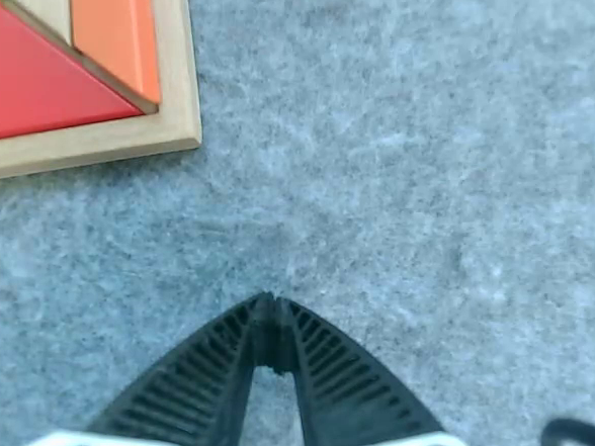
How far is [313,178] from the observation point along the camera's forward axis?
137 mm

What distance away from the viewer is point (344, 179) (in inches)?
5.36

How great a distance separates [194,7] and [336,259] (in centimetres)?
9.3

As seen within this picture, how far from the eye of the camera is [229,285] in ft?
0.445

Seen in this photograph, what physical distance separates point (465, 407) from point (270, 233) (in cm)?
7.3

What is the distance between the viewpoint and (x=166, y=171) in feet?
0.468

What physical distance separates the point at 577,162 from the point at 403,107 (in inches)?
2.05

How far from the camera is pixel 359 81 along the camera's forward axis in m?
0.140

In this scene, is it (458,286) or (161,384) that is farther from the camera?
(458,286)

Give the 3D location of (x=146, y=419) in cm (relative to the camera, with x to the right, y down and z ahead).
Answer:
(-2.8, 3.6, 8.4)

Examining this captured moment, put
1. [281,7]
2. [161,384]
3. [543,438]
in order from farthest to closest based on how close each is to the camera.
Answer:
[281,7] → [543,438] → [161,384]

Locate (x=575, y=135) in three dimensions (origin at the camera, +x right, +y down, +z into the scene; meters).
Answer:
(0.081, -0.026, 0.132)

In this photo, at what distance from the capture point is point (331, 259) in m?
0.134

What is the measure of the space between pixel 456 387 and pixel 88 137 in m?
0.129

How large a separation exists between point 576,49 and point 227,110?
0.107m

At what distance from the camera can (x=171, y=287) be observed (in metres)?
0.137

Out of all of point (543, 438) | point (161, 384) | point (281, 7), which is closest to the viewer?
point (161, 384)

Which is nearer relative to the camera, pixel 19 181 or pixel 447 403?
pixel 447 403

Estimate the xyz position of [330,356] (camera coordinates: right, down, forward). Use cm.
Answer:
(0.7, 3.0, 10.1)

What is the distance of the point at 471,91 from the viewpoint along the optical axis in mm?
136

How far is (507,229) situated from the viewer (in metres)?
0.130
